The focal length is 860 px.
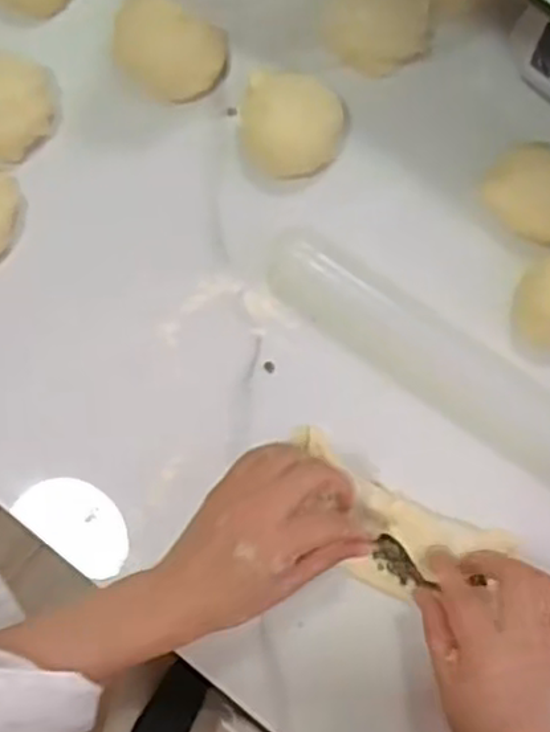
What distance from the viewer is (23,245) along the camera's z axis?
1.915ft

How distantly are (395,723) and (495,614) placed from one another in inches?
4.66

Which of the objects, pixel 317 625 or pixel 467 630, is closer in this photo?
pixel 467 630

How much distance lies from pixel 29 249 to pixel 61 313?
0.047 m

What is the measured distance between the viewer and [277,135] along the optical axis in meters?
0.552

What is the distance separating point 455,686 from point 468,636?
3.0cm

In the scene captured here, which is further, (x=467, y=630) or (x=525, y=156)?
(x=525, y=156)

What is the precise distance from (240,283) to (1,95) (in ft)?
0.613

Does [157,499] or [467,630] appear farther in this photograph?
[157,499]

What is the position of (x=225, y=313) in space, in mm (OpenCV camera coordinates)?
(-32, -35, 578)

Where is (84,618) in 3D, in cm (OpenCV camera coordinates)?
(-9.9, 13.1, 44.2)

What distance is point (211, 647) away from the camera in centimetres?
54.1

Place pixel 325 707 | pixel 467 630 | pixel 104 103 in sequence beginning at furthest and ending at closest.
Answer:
pixel 104 103, pixel 325 707, pixel 467 630

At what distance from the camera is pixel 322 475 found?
0.479 metres

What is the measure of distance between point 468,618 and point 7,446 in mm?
310

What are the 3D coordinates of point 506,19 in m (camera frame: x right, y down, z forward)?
(0.153, -0.228, 0.583)

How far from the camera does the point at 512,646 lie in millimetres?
470

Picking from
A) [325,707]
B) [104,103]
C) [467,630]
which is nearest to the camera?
[467,630]

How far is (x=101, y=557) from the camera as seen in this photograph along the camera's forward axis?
54.9 cm

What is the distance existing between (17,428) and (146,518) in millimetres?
103

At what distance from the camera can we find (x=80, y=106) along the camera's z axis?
1.963 ft

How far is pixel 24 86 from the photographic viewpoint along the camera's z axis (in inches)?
21.95

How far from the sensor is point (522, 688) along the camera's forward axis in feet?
1.523
